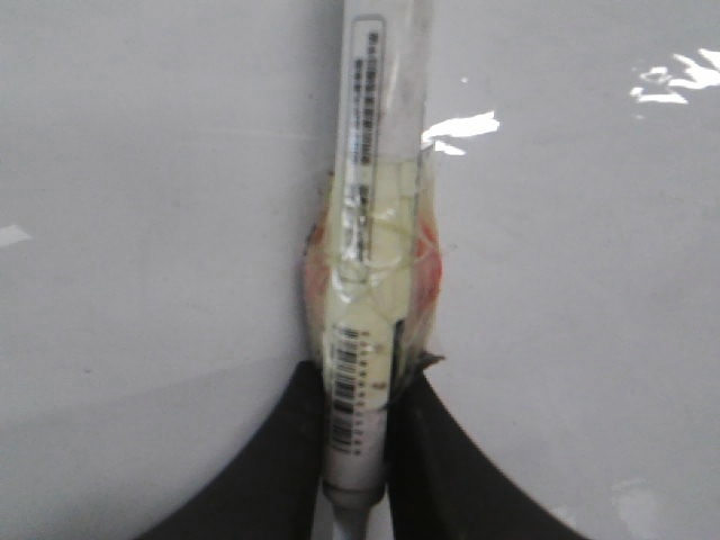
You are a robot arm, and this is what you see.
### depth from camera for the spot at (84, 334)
11.4cm.

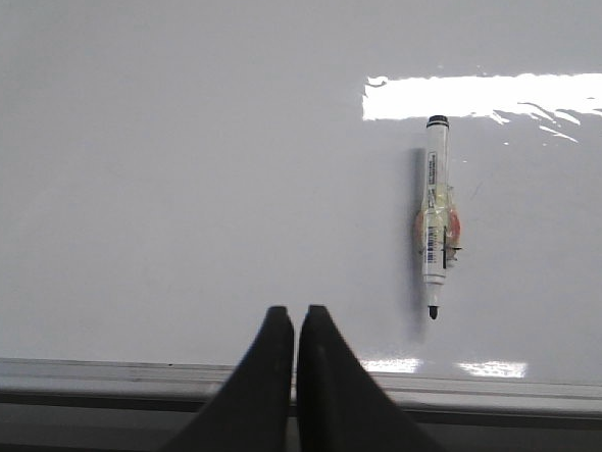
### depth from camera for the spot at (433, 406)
31.8cm.

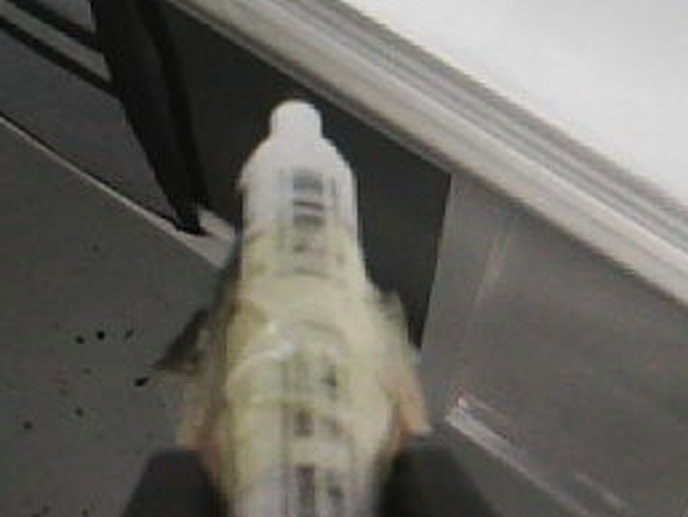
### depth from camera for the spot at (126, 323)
113.2cm.

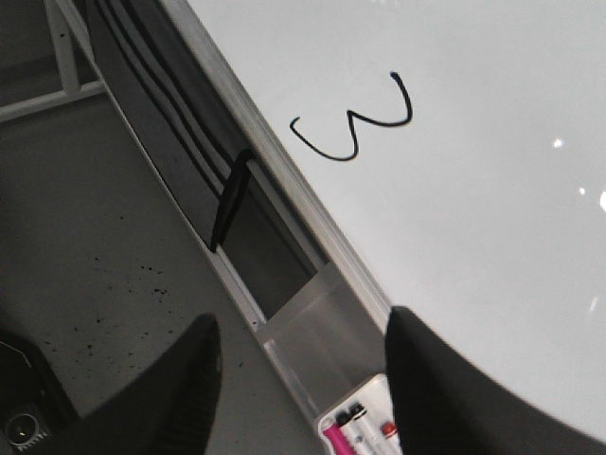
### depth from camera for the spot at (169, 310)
109.2cm.

